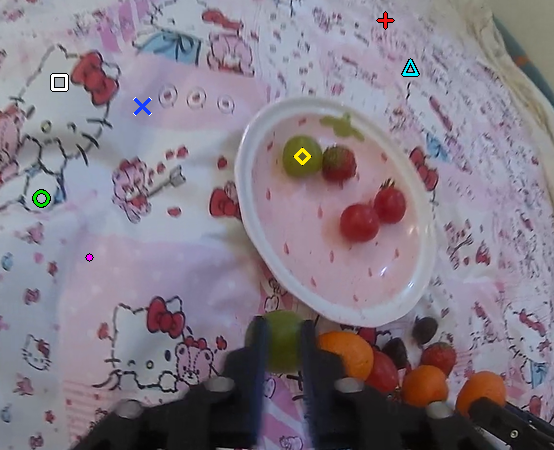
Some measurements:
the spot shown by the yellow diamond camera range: 219 millimeters
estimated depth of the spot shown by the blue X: 181 millimeters
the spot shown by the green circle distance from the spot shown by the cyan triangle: 493 millimeters
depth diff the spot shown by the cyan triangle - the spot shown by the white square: 245 millimeters
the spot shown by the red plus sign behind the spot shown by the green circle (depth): 290 millimeters
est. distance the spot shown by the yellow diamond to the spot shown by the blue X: 124 millimeters
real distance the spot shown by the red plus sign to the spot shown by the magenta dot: 574 millimeters
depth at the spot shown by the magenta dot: 135 millimeters
